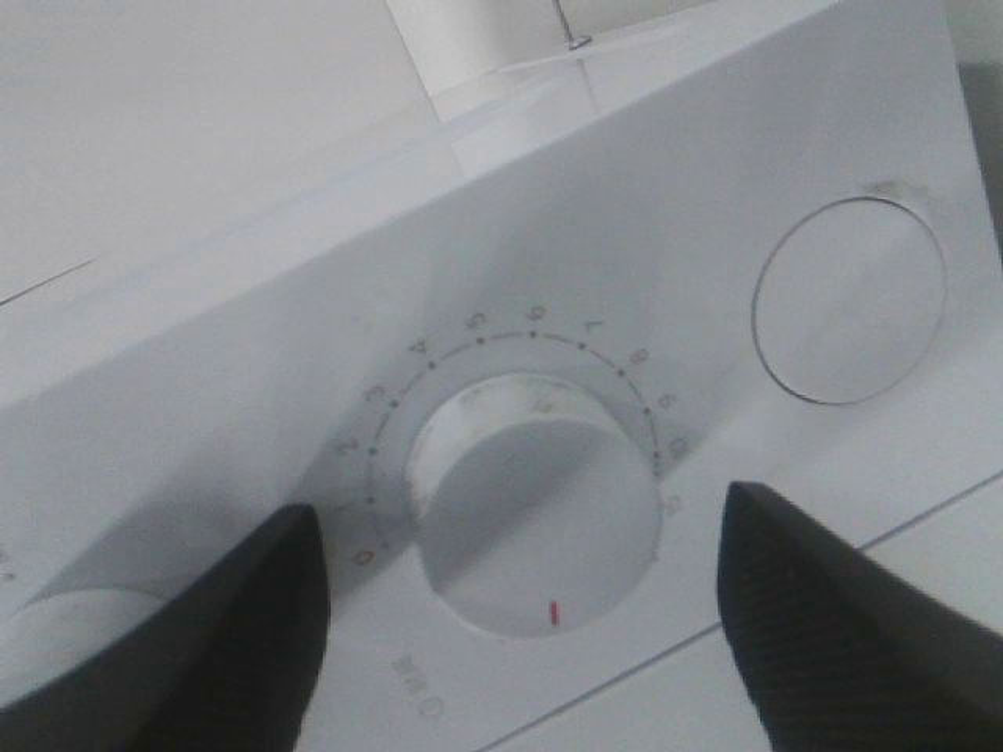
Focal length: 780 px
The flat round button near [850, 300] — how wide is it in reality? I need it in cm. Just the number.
3.5
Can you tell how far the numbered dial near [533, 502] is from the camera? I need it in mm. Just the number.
113
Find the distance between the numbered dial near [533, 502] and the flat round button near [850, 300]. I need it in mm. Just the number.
64
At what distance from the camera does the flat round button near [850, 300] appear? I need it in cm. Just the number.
13.1
